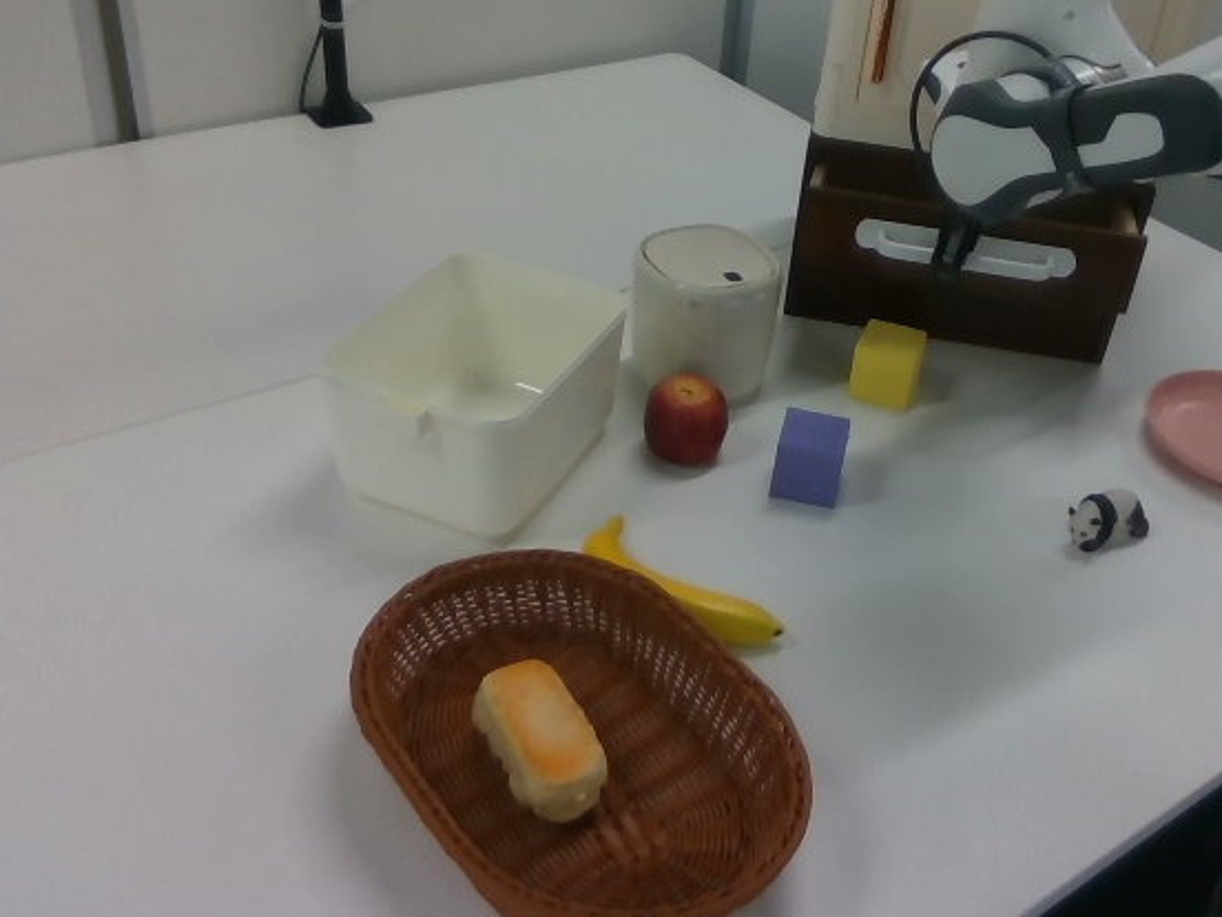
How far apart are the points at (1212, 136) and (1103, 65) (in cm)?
19.2
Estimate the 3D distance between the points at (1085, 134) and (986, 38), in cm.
19.4
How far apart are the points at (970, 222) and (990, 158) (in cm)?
23.5
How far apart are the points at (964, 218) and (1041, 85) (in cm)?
22.5
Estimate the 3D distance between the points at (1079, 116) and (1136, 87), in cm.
4.5
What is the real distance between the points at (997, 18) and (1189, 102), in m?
0.245
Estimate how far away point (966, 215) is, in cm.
115.8
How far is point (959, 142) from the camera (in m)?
0.946
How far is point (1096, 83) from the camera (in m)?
0.953
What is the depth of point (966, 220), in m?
1.164
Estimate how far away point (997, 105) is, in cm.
92.3
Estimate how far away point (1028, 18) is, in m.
0.981
